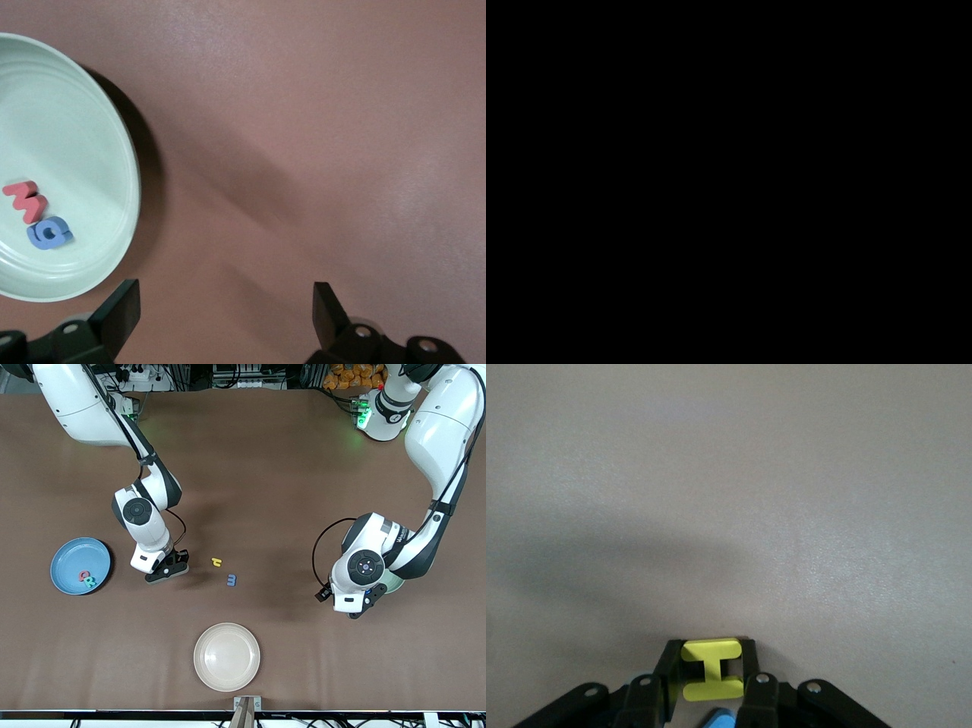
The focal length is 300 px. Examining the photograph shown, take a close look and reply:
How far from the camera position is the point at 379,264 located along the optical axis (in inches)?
8.44

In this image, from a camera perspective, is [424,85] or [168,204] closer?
[424,85]

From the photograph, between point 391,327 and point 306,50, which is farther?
point 391,327

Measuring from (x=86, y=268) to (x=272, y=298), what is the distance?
0.152m

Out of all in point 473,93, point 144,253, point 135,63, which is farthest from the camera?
point 144,253

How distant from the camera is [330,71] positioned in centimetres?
19.3

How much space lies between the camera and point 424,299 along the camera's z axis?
0.704ft

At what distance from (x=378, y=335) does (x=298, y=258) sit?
121 millimetres

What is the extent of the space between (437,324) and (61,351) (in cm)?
24.2

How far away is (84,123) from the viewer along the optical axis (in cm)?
22.2

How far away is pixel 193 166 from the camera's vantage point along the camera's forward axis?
221 millimetres

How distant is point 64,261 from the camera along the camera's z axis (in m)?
0.247

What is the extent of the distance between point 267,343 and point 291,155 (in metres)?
0.156

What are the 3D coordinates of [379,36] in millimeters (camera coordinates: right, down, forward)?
(85, -95, 185)

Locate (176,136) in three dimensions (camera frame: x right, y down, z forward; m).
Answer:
(-0.051, -0.036, 0.218)

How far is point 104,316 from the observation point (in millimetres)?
116

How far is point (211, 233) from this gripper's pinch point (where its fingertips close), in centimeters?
7.2

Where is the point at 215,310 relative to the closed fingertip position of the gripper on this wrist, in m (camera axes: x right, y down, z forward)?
(-0.015, 0.041, 0.078)

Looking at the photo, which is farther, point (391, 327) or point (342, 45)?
point (391, 327)

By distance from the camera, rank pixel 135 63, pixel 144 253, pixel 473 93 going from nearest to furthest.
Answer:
pixel 473 93 < pixel 135 63 < pixel 144 253

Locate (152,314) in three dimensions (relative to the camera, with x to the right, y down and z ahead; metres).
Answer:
(-0.080, 0.112, 0.253)

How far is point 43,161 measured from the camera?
9.25 inches

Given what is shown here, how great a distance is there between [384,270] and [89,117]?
0.813 ft

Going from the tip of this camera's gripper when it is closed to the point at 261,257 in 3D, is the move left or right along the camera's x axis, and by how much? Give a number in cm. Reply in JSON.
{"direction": "right", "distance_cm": 2.3}

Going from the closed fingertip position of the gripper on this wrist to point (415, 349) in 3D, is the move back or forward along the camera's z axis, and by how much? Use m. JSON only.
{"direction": "back", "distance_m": 0.070}

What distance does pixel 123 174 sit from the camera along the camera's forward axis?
0.730ft

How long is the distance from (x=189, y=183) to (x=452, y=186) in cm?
18.4
